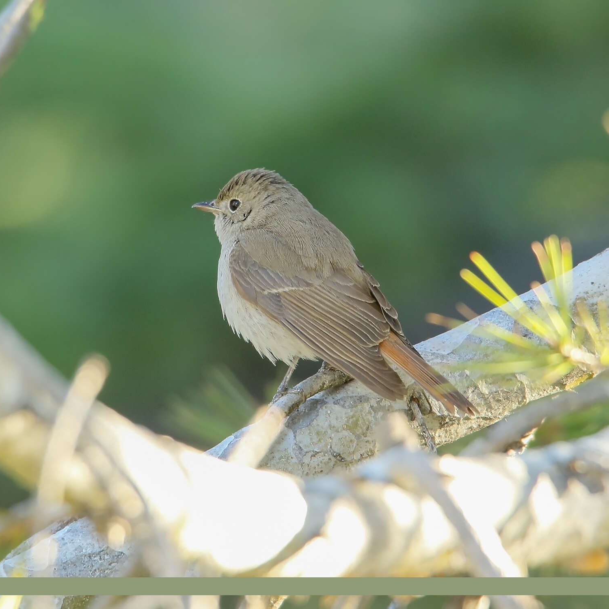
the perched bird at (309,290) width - 51mm.
